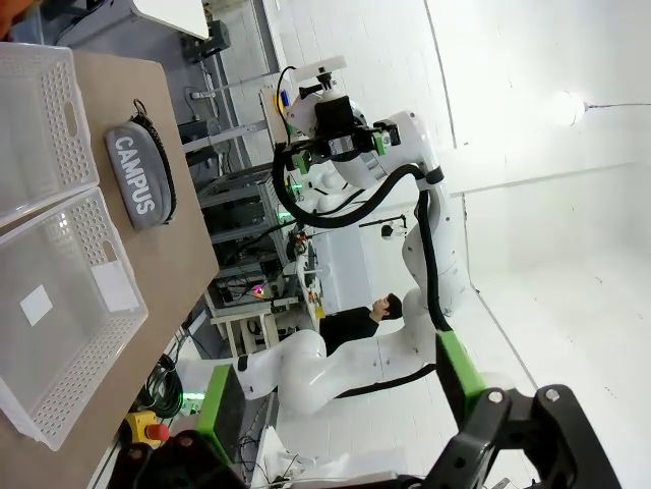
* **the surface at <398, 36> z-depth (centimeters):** 358
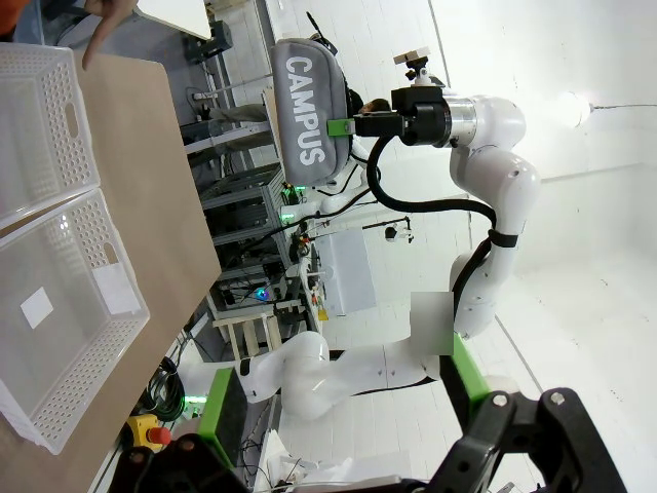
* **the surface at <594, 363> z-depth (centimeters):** 272
